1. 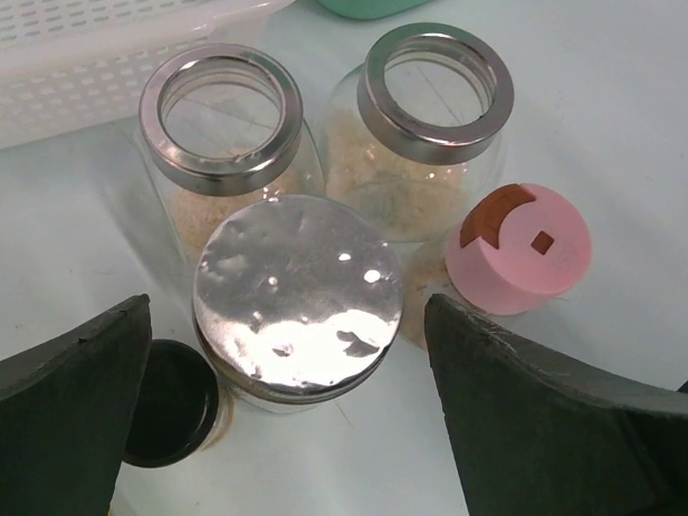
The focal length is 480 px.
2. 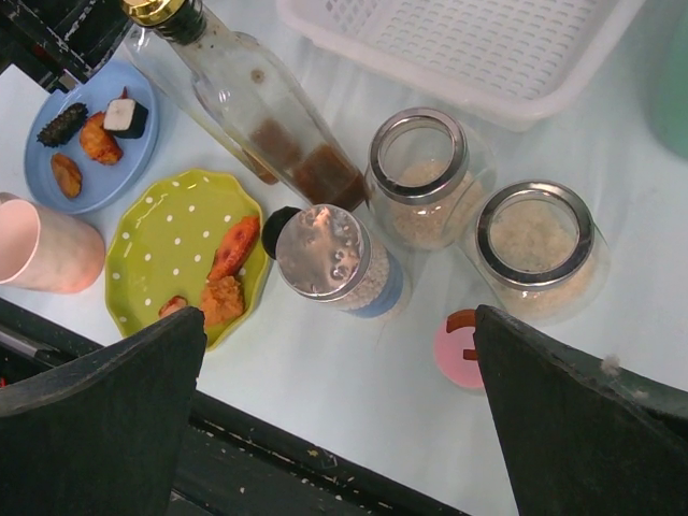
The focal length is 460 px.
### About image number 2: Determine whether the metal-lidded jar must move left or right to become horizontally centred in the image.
left

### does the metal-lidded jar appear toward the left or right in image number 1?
left

